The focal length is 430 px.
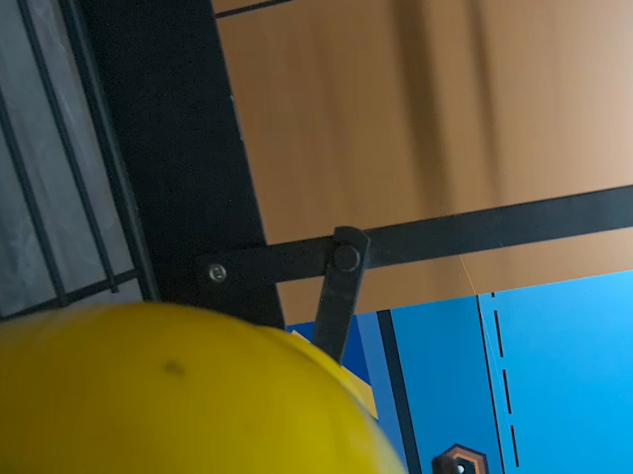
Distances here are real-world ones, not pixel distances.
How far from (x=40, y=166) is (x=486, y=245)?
141mm

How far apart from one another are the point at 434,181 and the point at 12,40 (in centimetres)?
21.0

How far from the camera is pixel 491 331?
0.288 m

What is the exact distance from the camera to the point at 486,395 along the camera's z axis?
299 millimetres

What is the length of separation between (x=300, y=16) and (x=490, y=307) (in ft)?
0.727

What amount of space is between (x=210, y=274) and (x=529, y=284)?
0.712 ft

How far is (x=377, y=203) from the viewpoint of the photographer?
0.292 m

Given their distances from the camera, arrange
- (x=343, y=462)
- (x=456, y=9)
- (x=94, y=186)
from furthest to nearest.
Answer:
(x=456, y=9), (x=94, y=186), (x=343, y=462)

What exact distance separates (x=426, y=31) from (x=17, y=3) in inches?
7.72

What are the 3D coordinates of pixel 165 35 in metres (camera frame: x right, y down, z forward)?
(-0.046, -0.060, 0.151)

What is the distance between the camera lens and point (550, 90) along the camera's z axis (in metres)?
0.243

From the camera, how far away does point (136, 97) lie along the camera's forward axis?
0.158m

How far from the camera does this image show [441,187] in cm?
27.7

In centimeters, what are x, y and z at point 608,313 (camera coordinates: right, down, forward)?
(20.3, 5.0, 26.1)

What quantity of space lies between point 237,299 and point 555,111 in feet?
0.719

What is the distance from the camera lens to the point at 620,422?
0.897ft

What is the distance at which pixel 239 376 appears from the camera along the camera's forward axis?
0.212ft

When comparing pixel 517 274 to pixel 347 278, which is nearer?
pixel 347 278

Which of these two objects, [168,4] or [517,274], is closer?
[168,4]

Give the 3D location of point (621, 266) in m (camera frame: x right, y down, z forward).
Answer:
(0.206, 0.019, 0.251)

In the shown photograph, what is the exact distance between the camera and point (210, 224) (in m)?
0.156

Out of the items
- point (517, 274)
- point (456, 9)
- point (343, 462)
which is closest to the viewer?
point (343, 462)
